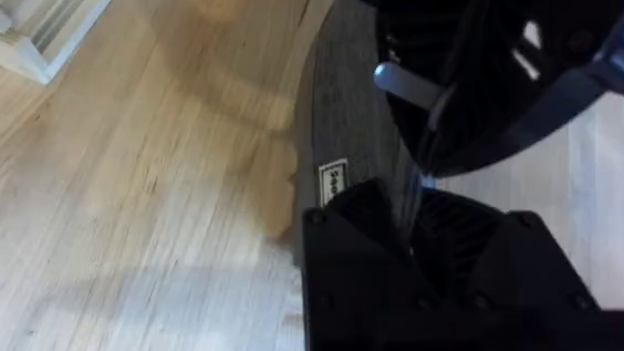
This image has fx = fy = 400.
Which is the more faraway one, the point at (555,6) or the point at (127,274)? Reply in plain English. The more distant is the point at (127,274).
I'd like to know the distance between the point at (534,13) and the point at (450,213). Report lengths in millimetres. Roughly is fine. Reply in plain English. Roughly 80 mm in a straight line.
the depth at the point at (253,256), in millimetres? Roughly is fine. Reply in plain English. Estimated at 253 mm.
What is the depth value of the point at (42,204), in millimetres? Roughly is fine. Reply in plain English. 239 mm from the camera.
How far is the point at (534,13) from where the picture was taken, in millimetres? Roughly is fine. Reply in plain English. Roughly 106 mm from the viewpoint.
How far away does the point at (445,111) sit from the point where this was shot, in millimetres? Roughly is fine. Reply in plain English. 139 mm.
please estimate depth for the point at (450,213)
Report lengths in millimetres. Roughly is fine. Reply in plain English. 162 mm.
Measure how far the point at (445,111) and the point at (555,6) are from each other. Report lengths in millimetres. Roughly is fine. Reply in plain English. Roughly 46 mm.
